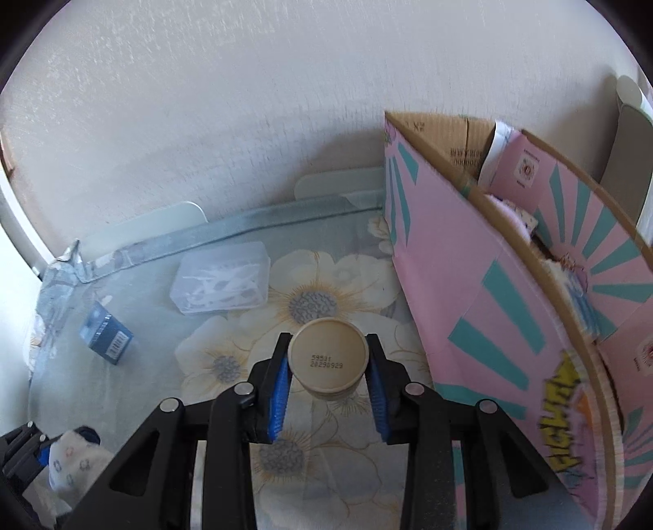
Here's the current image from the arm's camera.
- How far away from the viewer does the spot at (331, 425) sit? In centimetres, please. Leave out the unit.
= 13.3
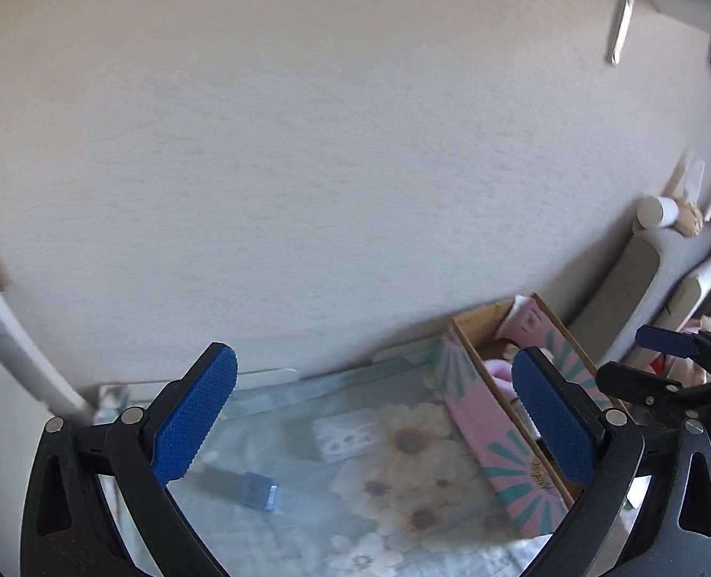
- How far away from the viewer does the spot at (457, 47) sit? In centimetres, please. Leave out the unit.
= 19.8
